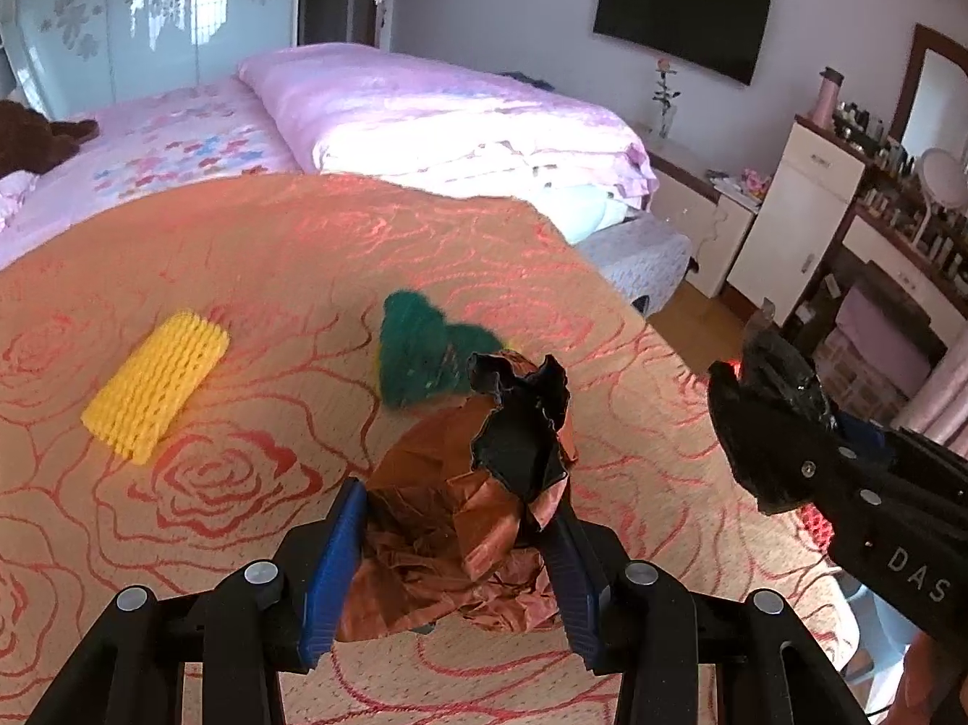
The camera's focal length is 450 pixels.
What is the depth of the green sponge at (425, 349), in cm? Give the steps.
Actual size ≈ 5.6 cm
Edges: (379, 349), (503, 349)
Size in the image = 503 - 379 = 124 px
Distance = focal length * actual size / size in the image = 450 * 5.6 / 124 = 20.3 cm
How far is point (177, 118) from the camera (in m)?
1.05
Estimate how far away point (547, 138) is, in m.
0.78
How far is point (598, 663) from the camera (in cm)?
6.2
